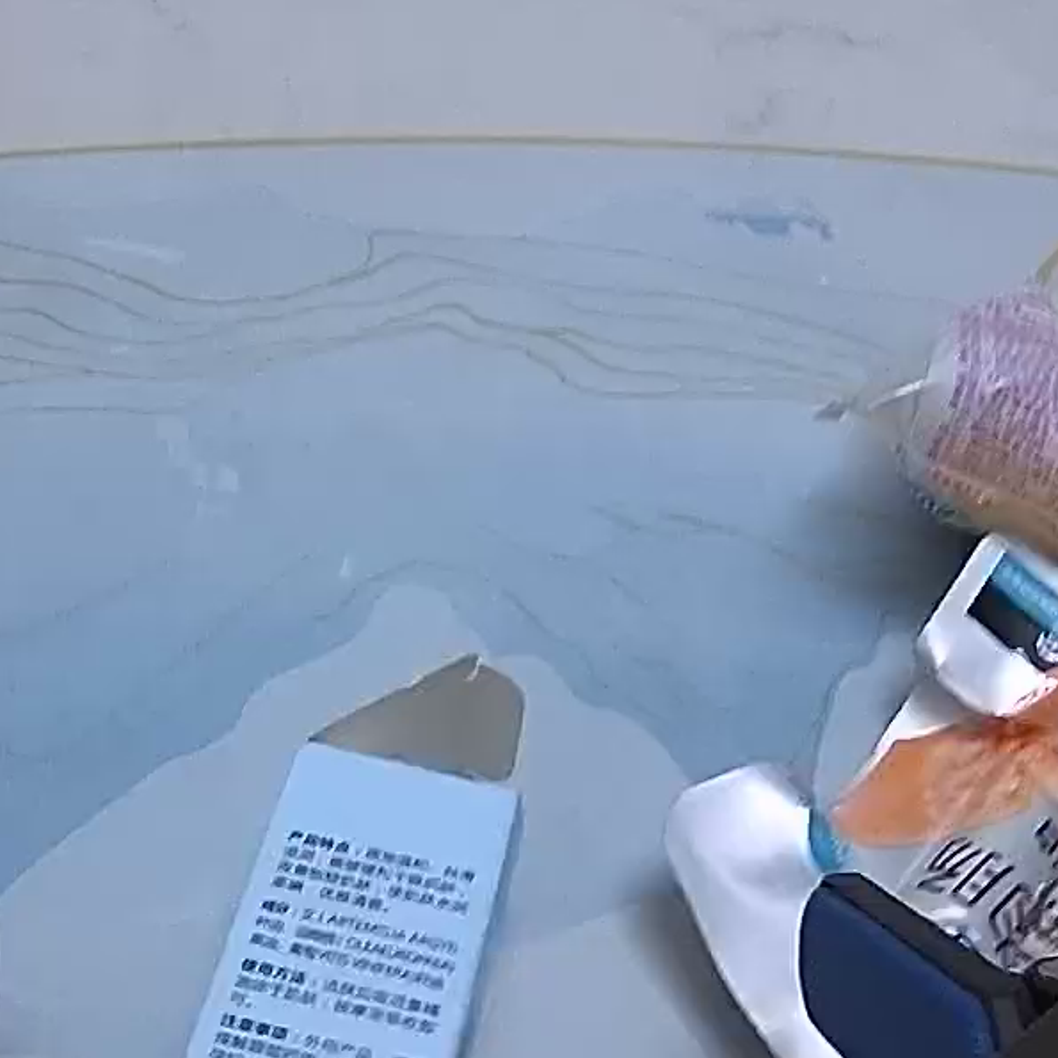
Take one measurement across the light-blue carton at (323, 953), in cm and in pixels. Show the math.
Actual size ≈ 3.2 cm
Opposite edges: (230, 926), (476, 997)
Apparent size = √((476 − 230)² + (997 − 926)²) = 256 px
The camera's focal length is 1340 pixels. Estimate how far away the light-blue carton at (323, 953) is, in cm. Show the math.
Distance = focal length × actual size / apparent size = 1340 × 3.2 / 256 = 16.8 cm
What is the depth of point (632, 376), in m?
0.293
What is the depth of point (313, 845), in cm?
17.2
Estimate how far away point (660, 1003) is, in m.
0.190
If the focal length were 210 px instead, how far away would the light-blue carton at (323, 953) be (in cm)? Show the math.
Distance = focal length × actual size / apparent size = 210 × 3.2 / 256 = 2.6 cm
